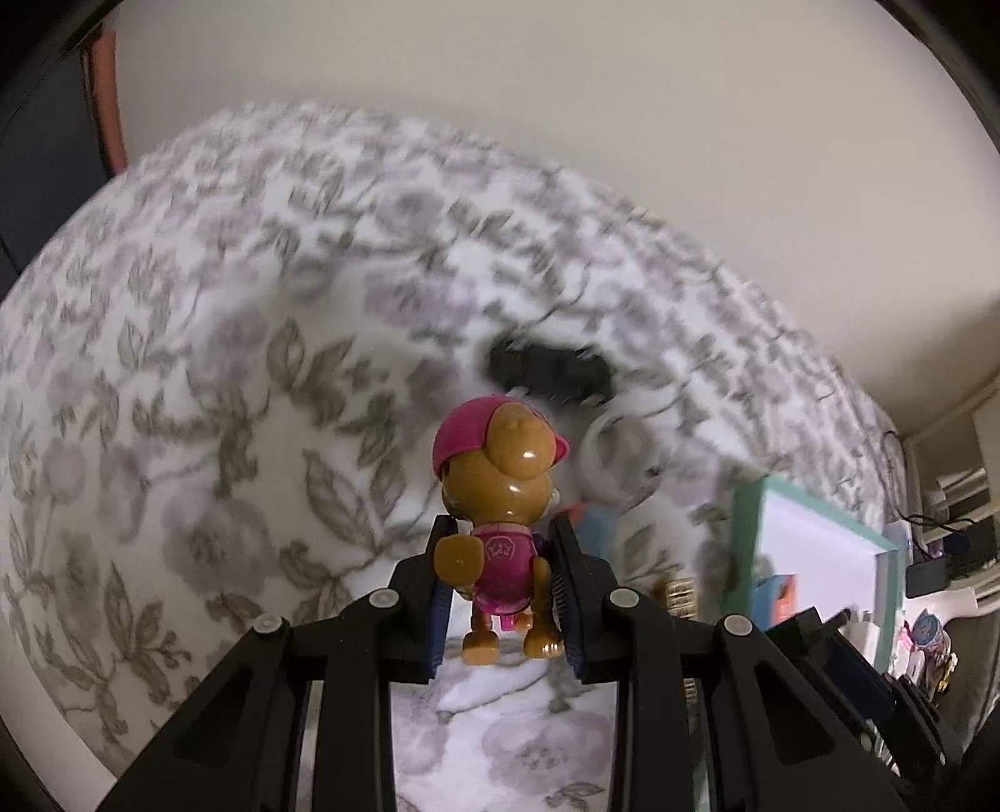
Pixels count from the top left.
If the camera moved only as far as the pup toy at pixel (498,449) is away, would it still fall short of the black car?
yes
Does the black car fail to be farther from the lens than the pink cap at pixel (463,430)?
no
